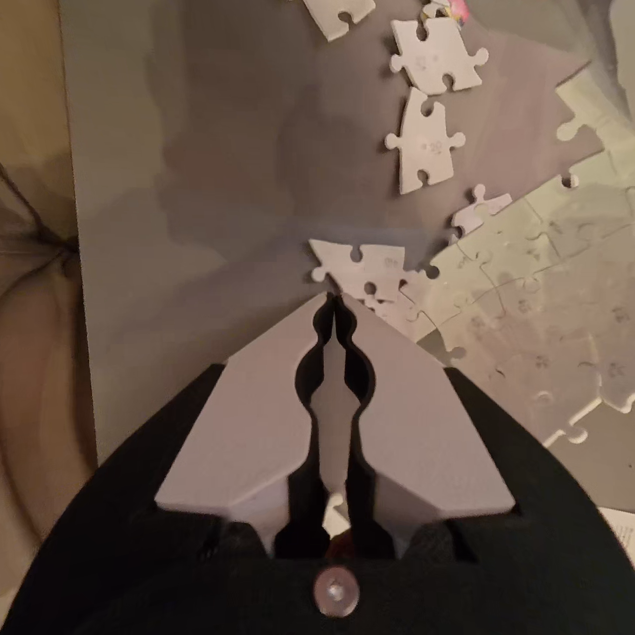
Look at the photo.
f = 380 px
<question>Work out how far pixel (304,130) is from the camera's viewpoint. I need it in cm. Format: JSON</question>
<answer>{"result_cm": 14.9}</answer>
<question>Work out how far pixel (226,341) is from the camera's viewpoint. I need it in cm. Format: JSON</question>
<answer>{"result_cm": 14.9}</answer>
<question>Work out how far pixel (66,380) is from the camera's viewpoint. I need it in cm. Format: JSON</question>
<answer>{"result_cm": 16.1}</answer>
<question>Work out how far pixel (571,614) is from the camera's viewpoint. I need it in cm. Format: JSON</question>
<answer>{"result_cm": 4.7}</answer>
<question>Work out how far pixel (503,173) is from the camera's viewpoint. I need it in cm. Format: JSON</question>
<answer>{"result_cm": 16.4}</answer>
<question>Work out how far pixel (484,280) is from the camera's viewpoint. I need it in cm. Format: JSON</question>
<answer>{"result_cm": 14.9}</answer>
